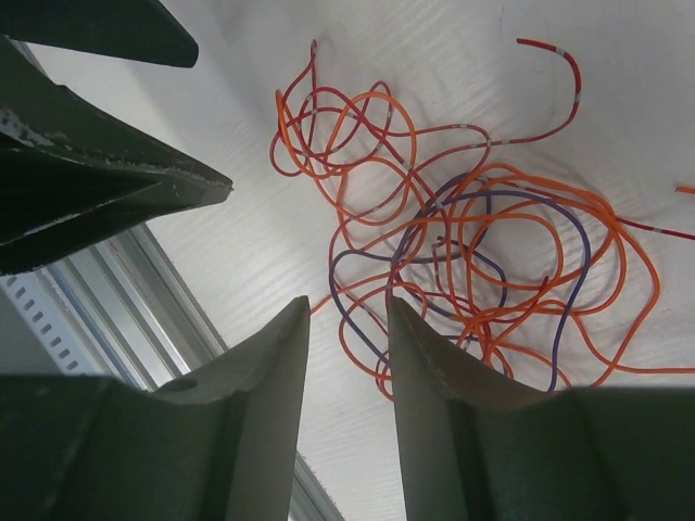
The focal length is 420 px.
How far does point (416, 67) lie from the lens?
16.9 cm

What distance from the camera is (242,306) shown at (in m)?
0.242

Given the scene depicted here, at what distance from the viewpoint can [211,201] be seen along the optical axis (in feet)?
0.531

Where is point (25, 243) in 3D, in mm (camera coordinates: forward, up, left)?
(126, 7, 97)

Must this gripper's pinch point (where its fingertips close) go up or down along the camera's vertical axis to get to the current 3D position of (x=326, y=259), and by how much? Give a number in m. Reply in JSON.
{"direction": "up", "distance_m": 0.021}

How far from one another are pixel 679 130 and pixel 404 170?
0.321ft

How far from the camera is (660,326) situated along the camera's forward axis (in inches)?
6.52

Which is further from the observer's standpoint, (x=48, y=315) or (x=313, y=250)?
(x=48, y=315)

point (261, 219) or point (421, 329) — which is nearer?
point (421, 329)

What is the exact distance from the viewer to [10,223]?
112mm

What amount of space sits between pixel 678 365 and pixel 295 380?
15.5cm

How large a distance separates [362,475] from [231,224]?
0.165m

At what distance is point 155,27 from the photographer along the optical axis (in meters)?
0.164

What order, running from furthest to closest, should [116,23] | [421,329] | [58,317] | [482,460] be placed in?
1. [58,317]
2. [116,23]
3. [421,329]
4. [482,460]

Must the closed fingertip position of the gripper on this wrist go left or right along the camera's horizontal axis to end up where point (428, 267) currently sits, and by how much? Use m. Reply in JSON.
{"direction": "right", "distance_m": 0.038}

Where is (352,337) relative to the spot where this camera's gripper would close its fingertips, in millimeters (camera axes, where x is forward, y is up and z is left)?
(72, -19, -3)

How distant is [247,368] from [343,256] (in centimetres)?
12.6

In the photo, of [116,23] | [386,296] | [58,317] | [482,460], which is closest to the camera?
[482,460]

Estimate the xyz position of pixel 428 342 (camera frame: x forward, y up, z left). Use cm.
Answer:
(10.3, -1.9, -1.9)

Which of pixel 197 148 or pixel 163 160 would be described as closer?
pixel 163 160

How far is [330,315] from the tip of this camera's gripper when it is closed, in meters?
0.073

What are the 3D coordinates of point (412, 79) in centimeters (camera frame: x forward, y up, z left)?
(17.1, 7.5, -2.6)

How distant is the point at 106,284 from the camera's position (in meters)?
0.280

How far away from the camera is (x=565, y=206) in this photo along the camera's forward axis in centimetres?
16.5

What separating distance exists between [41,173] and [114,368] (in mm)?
235

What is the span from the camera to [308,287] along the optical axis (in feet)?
0.725

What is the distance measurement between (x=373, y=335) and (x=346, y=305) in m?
0.020
